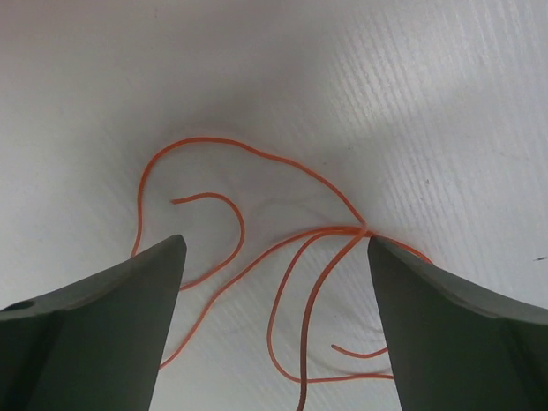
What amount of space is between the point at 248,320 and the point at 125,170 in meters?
0.102

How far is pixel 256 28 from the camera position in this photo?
146 mm

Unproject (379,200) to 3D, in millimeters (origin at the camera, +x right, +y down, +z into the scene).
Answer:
(50, -2, 162)

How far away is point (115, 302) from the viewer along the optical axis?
0.290 feet

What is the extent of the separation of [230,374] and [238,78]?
6.47 inches

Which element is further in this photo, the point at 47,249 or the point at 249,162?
the point at 47,249

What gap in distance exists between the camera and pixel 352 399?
199 millimetres

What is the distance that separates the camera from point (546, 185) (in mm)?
153

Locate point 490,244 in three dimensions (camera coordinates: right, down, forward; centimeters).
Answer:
(10.5, 1.9, 16.3)

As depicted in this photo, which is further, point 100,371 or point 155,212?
point 155,212

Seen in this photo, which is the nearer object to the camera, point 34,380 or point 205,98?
point 34,380

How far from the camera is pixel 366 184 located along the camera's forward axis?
0.160 meters

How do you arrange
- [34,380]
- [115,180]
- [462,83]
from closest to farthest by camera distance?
[34,380] → [462,83] → [115,180]

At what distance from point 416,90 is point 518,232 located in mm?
84

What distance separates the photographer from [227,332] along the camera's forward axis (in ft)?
0.631

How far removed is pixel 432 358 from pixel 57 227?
0.185 meters

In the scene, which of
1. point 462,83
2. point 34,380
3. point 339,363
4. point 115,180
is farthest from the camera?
point 339,363

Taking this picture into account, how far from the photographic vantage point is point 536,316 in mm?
67

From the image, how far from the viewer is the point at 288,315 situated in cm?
18.5

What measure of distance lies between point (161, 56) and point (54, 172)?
0.081 metres

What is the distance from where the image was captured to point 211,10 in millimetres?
145

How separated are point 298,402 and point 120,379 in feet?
0.472

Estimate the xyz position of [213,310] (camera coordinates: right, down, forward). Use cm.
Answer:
(-3.3, 5.7, 18.8)
